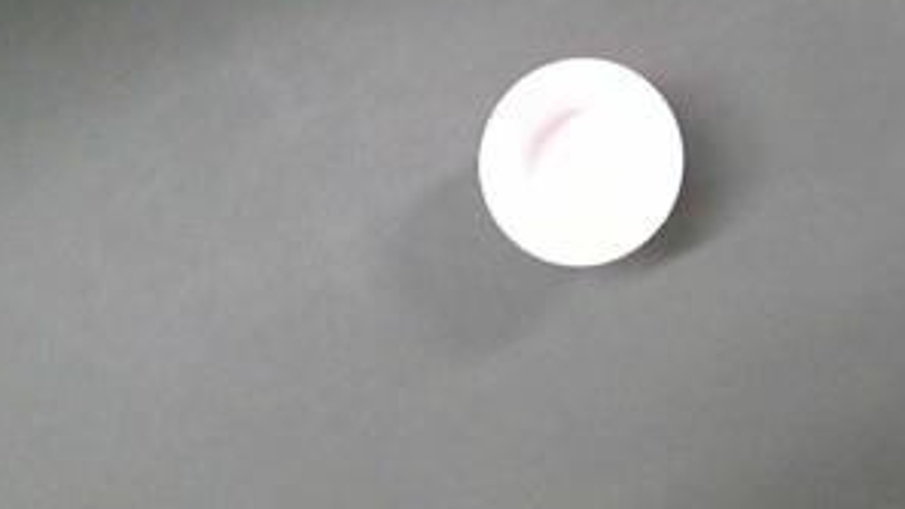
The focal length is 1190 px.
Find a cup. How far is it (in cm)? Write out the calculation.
Pixel: (580, 163)
Edges: (508, 236), (654, 90)
Span in the image = √((654 − 508)² + (236 − 90)²) = 206 px
Real span ≈ 7.8 cm
Depth = focal length × real span / span in the image = 1190 × 7.8 / 206 = 45.1 cm
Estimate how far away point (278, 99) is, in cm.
51.9
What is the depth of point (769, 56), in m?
0.522
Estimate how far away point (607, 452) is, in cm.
54.0
